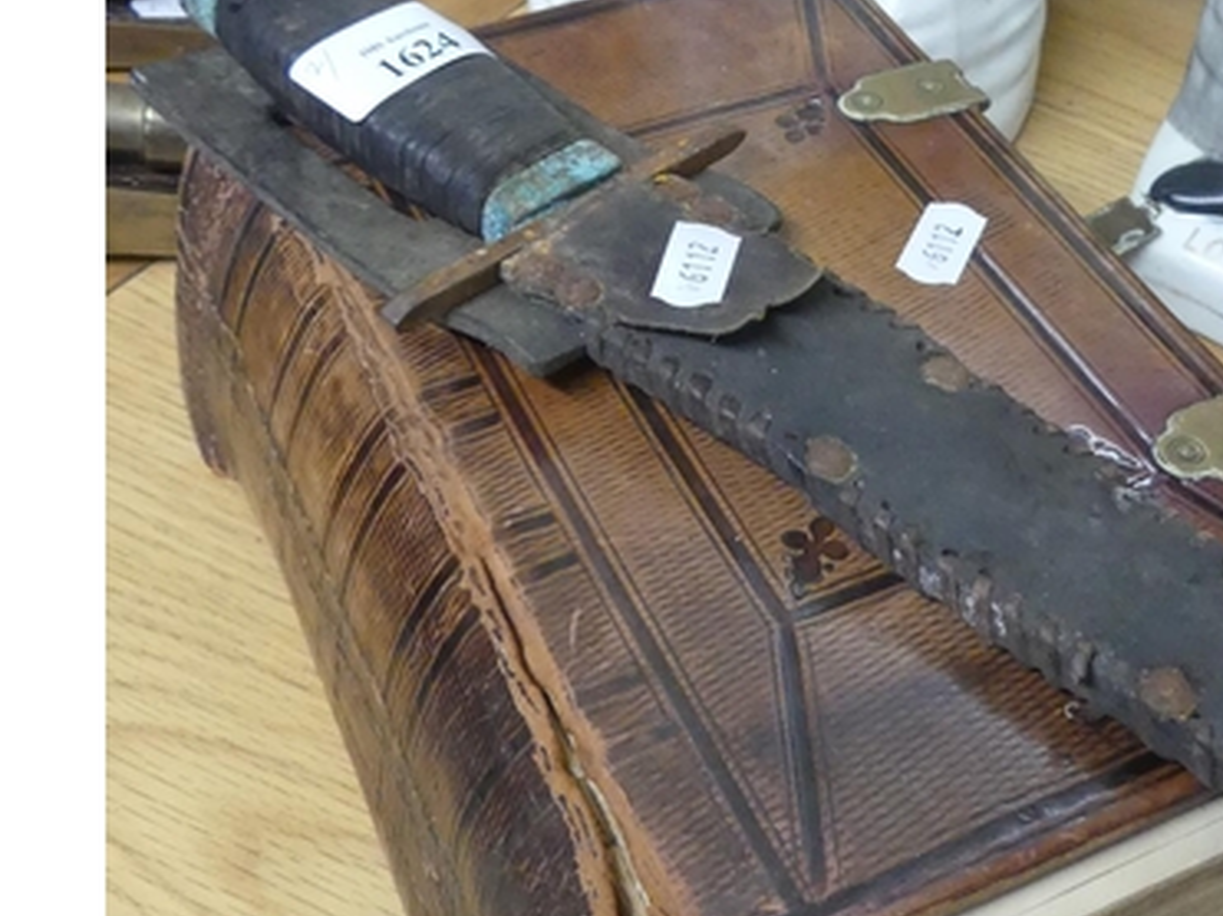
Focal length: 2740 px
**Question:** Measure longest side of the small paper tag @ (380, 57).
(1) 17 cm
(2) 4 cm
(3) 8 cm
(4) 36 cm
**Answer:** 2

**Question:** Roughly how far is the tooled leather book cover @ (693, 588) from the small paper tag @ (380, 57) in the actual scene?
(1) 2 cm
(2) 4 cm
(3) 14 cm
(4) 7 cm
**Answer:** 3

